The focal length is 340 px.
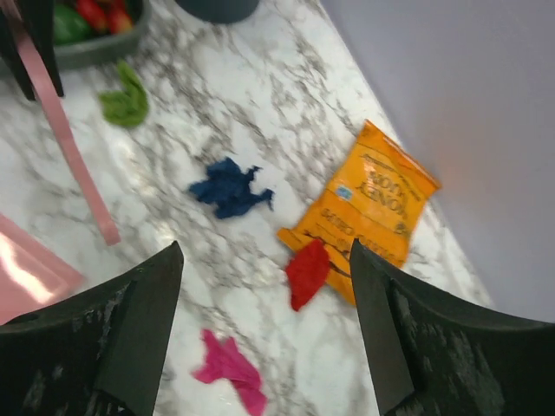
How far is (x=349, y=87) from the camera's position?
0.601 meters

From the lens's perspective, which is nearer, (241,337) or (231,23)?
(241,337)

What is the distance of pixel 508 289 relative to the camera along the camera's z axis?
1.723ft

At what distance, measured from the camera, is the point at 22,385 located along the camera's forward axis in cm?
5.6

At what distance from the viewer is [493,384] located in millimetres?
52

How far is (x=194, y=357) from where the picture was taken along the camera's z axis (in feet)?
1.342

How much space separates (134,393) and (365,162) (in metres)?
0.481

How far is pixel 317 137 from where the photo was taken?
55.1 cm

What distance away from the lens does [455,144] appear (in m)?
0.509

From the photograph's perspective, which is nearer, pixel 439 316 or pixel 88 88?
pixel 439 316

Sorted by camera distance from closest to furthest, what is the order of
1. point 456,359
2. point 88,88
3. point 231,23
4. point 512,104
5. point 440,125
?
point 456,359
point 512,104
point 88,88
point 440,125
point 231,23

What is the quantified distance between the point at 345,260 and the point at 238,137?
238mm

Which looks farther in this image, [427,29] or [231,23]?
[231,23]

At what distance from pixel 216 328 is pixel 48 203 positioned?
0.842ft

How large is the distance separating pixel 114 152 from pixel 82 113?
70mm

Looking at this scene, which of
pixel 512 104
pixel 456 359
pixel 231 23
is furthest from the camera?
pixel 231 23

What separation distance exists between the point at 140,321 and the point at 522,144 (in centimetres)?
49.0

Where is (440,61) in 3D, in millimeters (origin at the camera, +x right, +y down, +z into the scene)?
(229, -211, 479)

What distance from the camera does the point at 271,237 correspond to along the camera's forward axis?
1.577 ft

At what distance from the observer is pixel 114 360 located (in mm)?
83

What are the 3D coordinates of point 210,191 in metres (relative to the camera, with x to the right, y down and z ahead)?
(-0.092, -0.025, 0.451)

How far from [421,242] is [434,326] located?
52.0 centimetres

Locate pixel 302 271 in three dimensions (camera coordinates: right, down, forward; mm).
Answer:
(30, 82, 454)
